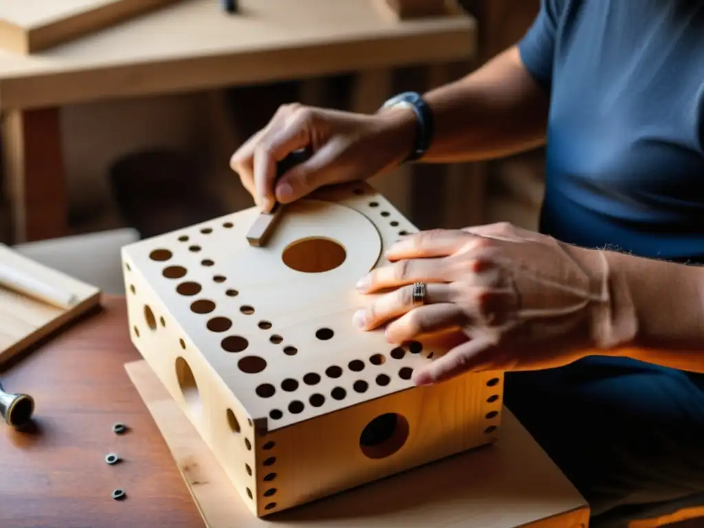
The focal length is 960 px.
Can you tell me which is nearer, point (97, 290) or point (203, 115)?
point (97, 290)

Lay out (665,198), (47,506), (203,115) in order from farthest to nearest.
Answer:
1. (203,115)
2. (665,198)
3. (47,506)

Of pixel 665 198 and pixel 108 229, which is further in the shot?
pixel 108 229

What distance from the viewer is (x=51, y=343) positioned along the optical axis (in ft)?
3.47

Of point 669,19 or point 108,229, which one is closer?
point 669,19

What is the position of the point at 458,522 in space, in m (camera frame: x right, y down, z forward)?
(0.09, 0.22, 0.84)

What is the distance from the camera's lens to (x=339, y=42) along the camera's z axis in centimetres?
154

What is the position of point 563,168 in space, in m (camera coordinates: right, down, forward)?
(0.25, -0.11, 1.14)

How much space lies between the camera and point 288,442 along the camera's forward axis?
0.79 m

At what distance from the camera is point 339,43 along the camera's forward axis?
1.54 meters

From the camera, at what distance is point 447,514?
0.84m

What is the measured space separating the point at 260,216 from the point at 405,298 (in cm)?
24

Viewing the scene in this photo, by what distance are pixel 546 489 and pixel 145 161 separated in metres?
1.45

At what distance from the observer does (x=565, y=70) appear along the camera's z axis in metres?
1.13

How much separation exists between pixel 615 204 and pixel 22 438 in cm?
67

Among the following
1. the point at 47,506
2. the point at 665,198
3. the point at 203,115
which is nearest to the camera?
the point at 47,506

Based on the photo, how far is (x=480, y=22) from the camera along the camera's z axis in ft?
6.52

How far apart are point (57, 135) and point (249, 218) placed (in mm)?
641

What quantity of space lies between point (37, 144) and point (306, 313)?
0.82 metres

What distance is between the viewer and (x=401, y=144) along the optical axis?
3.78 ft

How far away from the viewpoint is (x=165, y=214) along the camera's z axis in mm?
2160

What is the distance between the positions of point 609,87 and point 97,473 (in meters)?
0.67

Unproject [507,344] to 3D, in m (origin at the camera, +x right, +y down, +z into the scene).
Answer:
(0.13, 0.07, 0.83)
